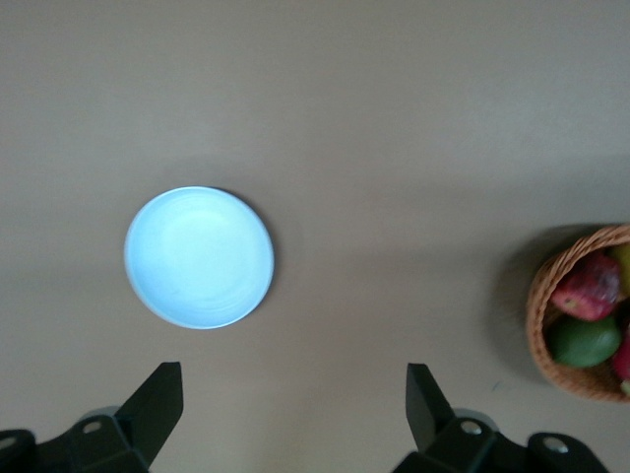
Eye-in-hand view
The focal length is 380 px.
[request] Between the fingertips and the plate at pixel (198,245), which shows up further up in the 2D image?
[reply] the plate at pixel (198,245)
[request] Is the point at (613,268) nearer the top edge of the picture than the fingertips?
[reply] yes
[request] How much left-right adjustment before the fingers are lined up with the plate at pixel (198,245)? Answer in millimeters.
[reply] left by 158 mm
